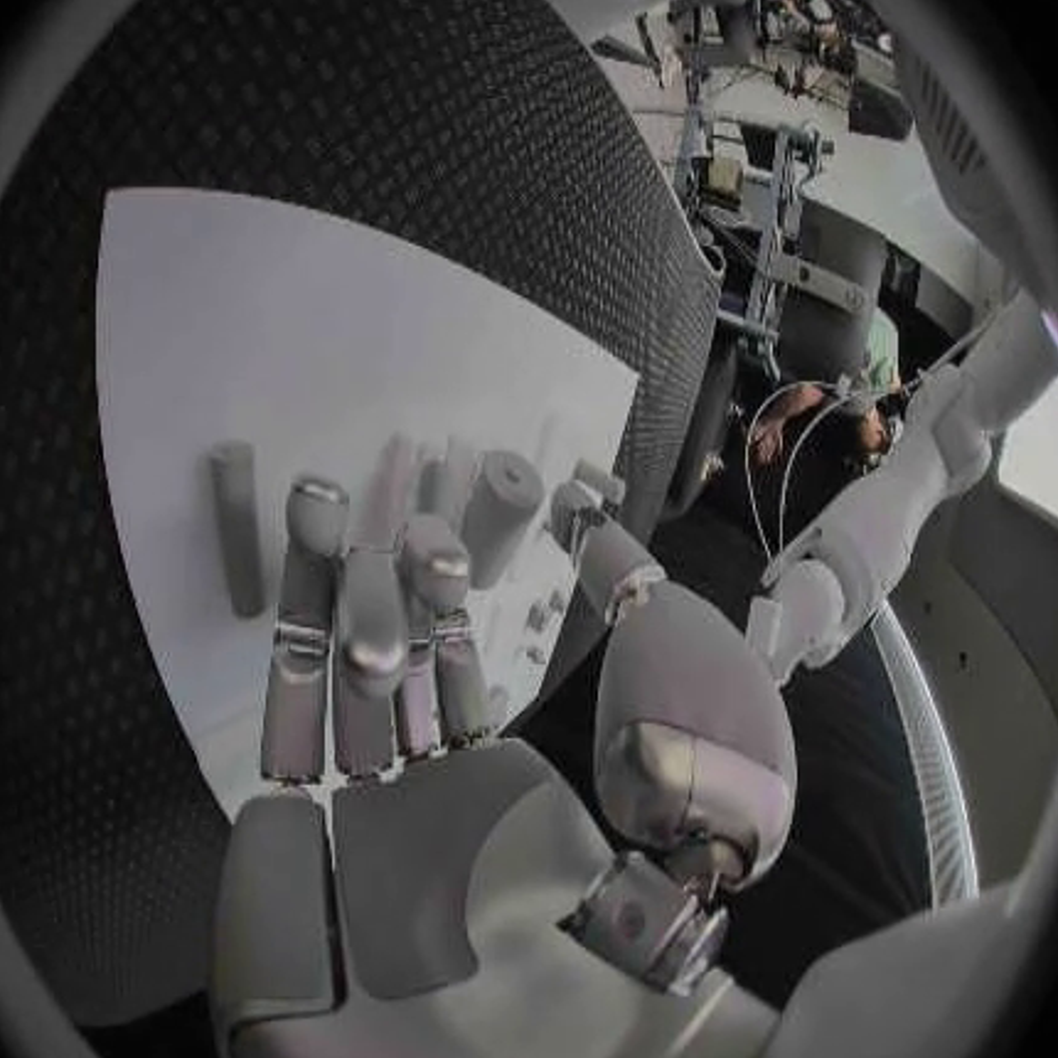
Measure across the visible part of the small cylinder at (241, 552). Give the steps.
True span: about 5.0 cm
Endpoints: (229, 444), (248, 615)
Apparent span = sqrt((248 - 229)^2 + (615 - 444)^2) = 172 px
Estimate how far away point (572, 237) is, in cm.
16.7
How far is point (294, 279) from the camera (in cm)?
8.1
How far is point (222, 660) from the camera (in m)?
0.109
